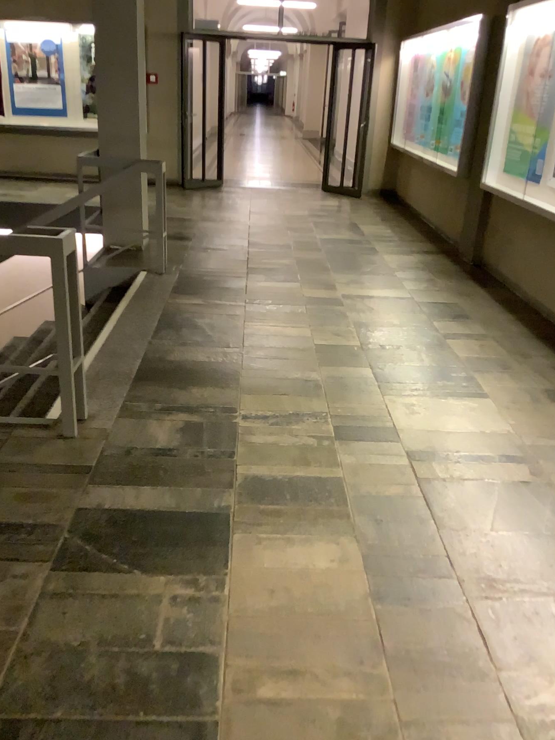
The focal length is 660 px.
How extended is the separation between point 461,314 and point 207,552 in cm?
326

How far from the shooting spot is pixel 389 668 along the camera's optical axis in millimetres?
1874

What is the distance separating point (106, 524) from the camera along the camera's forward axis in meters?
2.42

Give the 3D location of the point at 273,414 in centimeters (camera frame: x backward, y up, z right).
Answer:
(-329, -22, -2)

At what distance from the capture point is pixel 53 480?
2.65 metres

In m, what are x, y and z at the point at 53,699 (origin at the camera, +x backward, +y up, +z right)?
(-1.71, -0.84, -0.57)

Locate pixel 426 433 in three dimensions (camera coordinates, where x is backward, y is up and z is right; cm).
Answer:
(-320, -30, 72)

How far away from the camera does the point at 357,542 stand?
239 cm

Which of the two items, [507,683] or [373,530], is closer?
[507,683]

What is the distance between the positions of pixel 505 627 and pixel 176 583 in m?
1.03

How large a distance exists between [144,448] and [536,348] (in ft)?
9.14

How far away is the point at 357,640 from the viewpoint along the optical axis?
1.96 meters

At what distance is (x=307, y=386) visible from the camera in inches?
142

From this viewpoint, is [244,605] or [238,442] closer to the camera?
[244,605]

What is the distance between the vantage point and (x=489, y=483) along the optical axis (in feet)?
9.25

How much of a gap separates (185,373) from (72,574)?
1.67 metres

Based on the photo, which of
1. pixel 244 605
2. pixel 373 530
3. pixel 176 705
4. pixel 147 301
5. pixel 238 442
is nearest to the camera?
pixel 176 705

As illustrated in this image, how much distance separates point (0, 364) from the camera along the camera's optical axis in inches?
180

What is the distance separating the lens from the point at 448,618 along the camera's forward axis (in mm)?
2069

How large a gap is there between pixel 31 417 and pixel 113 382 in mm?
522

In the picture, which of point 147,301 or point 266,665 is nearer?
point 266,665

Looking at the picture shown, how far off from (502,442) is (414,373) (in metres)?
0.82

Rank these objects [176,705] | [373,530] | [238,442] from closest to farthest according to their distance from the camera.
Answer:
[176,705] → [373,530] → [238,442]
